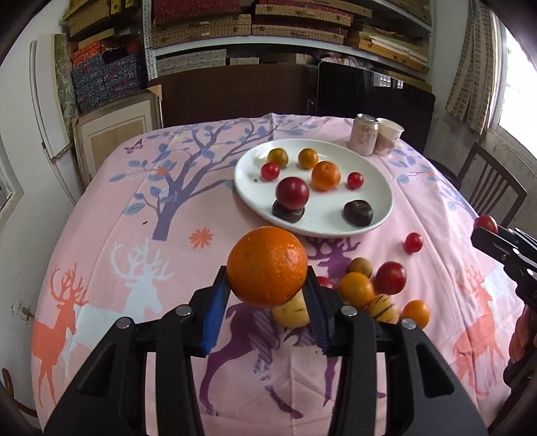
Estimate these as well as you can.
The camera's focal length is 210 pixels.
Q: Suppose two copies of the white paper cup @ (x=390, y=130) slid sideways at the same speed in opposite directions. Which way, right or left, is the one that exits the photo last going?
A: left
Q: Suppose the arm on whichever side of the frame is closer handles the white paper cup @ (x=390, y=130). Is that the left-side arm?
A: no
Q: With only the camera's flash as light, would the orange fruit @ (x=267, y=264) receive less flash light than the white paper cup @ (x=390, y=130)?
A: no
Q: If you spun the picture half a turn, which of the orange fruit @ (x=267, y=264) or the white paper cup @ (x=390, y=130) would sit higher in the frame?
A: the orange fruit
